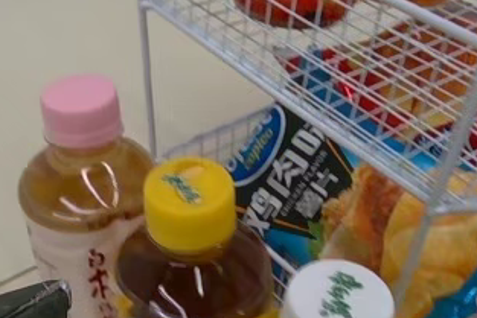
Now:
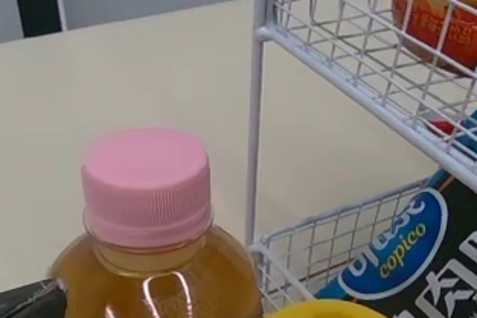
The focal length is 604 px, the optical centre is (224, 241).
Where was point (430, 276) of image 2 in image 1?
[275, 163]
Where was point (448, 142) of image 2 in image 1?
[262, 70]
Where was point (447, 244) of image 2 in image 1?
[285, 140]
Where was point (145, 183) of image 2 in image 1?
[80, 108]
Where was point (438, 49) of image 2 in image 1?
[255, 11]
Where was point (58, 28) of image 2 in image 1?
out of view
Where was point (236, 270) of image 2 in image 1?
[141, 160]
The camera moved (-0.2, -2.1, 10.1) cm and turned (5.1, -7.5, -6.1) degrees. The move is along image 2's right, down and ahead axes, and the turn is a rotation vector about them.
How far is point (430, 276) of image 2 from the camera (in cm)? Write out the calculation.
Match in image 1: (275, 163)
Lens distortion: small
Corrected for the turn = (275, 163) rotated by (-5.1, 7.5, 6.1) degrees = (361, 226)
Disparity in x = 361 - 430 = -69 px
Pixels from centre = 361 - 224 = 137 px
Depth = (focal length × move right - pixels from centre × move ahead) / disparity = (604 × (-0.2) - 137 × 10.1) / (-69) = (-120.8 - 1383.7) / (-69) = -1504.5 / (-69) = 21.8 cm
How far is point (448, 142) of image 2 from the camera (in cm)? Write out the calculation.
Match in image 1: (262, 70)
Lens distortion: small
Corrected for the turn = (262, 70) rotated by (-5.1, 7.5, 6.1) degrees = (356, 133)
Disparity in x = 356 - 448 = -92 px
Pixels from centre = 356 - 224 = 132 px
Depth = (focal length × move right - pixels from centre × move ahead) / disparity = (604 × (-0.2) - 132 × 10.1) / (-92) = (-120.8 - 1333.2) / (-92) = -1454 / (-92) = 15.8 cm
